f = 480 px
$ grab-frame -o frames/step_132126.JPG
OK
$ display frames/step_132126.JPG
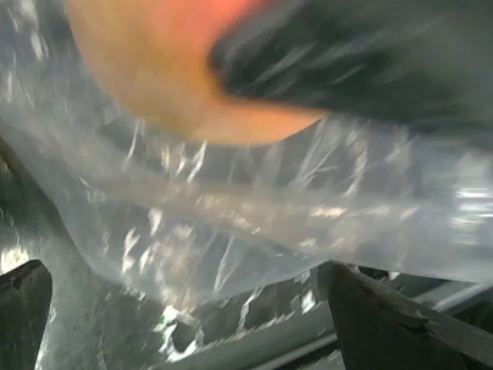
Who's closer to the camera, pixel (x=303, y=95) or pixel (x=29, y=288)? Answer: Going with pixel (x=303, y=95).
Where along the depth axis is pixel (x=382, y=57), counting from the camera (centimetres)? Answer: Maybe 9.1 centimetres.
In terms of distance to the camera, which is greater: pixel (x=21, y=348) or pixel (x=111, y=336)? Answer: I think pixel (x=111, y=336).
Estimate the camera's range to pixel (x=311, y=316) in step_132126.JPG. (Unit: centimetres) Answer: That's 35.2 centimetres.
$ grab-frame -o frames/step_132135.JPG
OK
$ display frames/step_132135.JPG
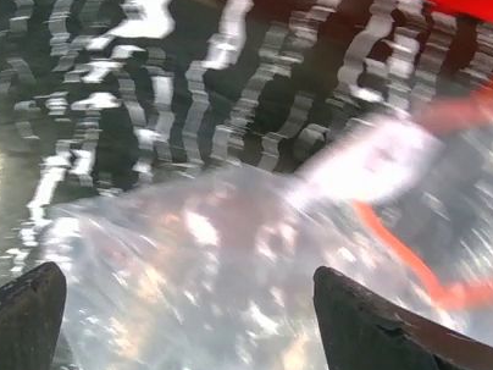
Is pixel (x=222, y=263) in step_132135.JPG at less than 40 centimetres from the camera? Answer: Yes.
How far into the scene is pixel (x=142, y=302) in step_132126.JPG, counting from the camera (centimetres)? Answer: It's roughly 25.9 centimetres from the lens.
